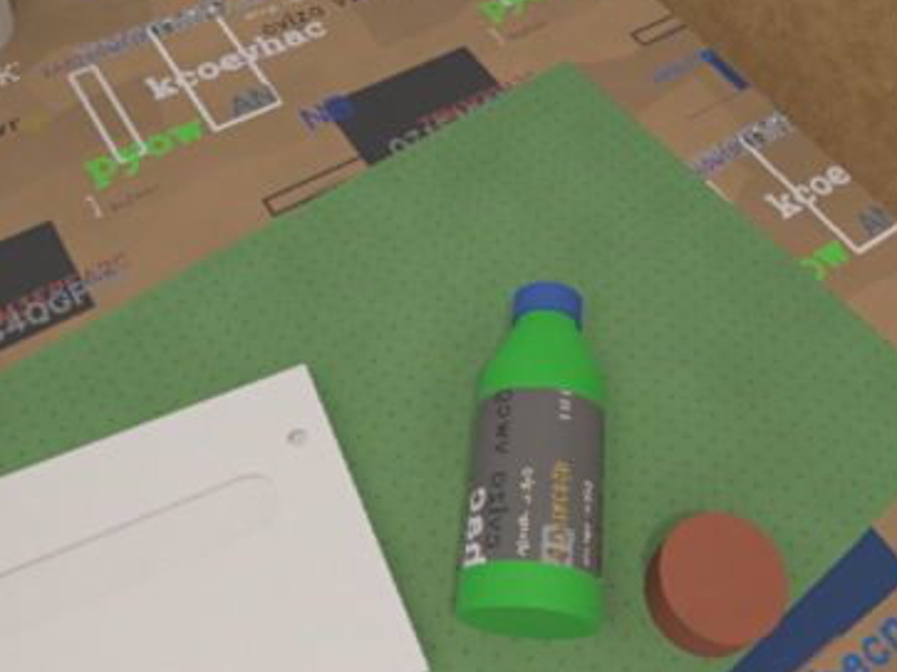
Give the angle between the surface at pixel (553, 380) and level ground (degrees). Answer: ~5°
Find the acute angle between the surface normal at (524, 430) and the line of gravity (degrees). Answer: ~18°
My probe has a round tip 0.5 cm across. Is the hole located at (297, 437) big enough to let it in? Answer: Yes
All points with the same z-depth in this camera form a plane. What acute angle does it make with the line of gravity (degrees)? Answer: ~61°
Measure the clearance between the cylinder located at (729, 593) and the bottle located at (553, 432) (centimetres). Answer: ~2.1 cm
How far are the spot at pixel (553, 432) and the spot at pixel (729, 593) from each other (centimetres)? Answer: ~8.7 cm
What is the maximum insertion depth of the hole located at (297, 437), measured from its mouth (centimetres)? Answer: ~0.5 cm
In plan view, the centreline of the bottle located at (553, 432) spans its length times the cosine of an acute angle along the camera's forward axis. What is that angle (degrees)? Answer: ~4°
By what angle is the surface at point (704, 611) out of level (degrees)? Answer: ~0°
